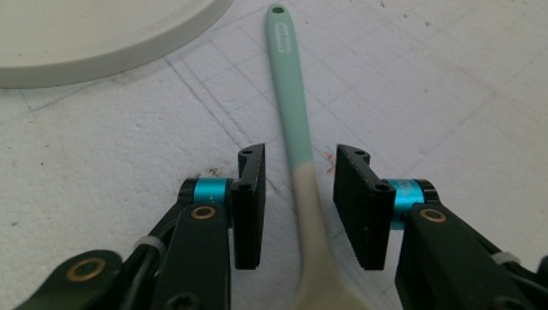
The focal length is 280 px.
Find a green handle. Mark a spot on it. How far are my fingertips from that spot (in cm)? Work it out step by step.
Where the fingertips would meet: at (298, 173), depth ≈ 11.4 cm
Green handle: at (284, 61), depth ≈ 14.4 cm
Forward = object depth - fingertip depth = 14.4 - 11.4 = 3.0 cm
Right of the fingertips ≈ -0.4 cm
Down from the fingertips ≈ -5.6 cm
Distance = √(forward² + right² + down²) = √(3.0² + (-0.4)² + (-5.6)²) = 6.4 cm
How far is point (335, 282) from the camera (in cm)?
8.8
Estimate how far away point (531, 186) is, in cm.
12.0
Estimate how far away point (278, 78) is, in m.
0.140
